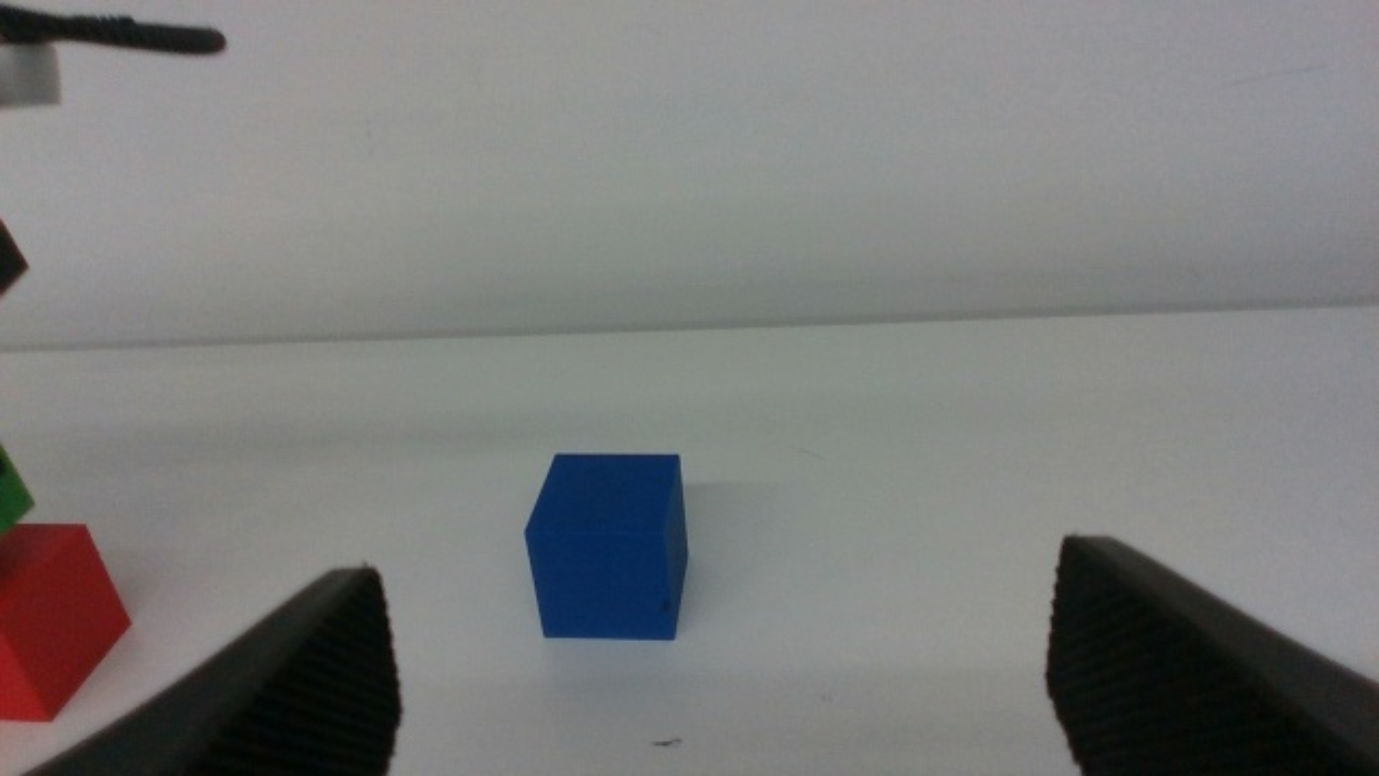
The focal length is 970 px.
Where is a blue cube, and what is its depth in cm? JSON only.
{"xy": [608, 546], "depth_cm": 34.2}
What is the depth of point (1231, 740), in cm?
8.2
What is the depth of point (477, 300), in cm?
66.1
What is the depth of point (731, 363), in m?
0.554
